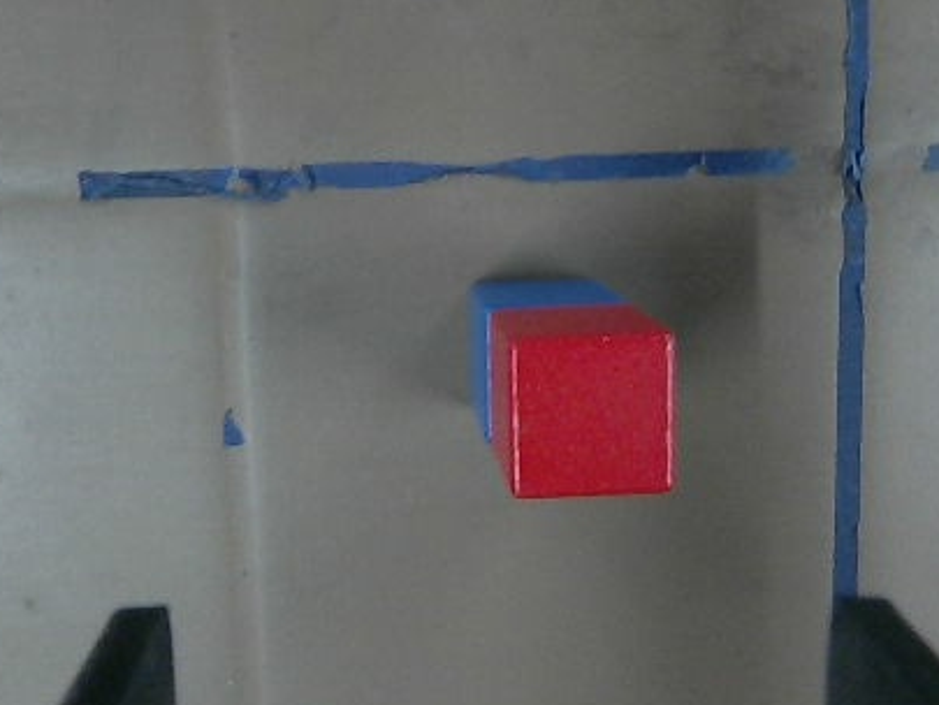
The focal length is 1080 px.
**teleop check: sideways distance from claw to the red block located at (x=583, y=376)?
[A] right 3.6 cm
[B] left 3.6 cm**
[A] right 3.6 cm

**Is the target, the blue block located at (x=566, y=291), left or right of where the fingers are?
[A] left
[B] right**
[B] right

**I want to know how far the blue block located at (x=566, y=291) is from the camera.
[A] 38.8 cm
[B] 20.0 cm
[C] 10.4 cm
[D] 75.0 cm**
[A] 38.8 cm

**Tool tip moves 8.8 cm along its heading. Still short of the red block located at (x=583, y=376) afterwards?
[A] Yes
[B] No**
[A] Yes

